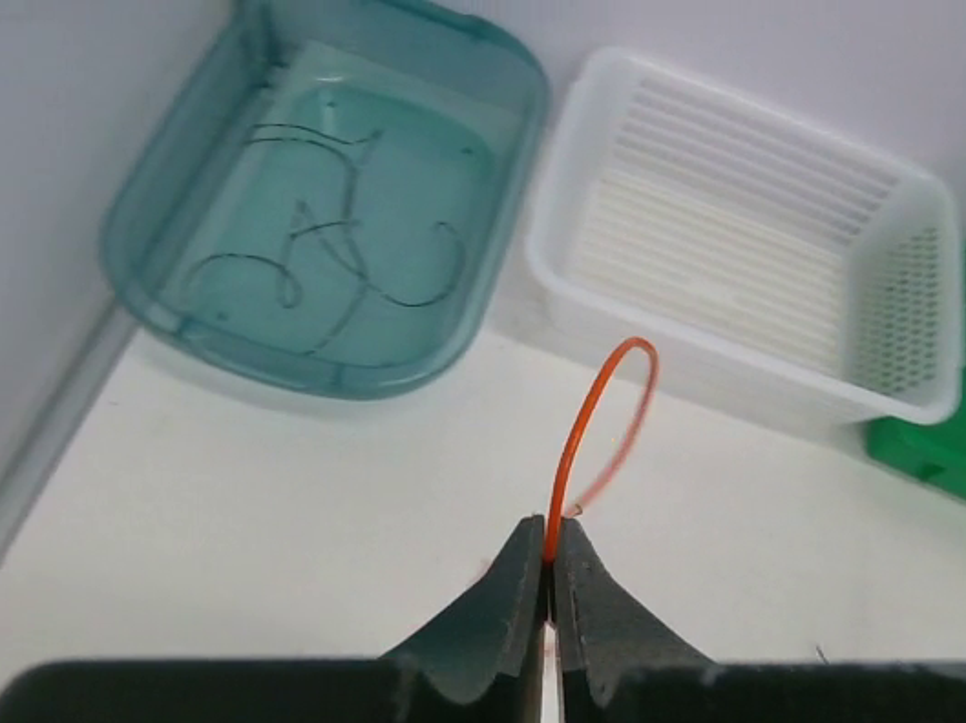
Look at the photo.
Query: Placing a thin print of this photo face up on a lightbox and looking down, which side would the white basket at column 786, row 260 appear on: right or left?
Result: Right.
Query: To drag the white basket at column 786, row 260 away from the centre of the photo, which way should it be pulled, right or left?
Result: Right.
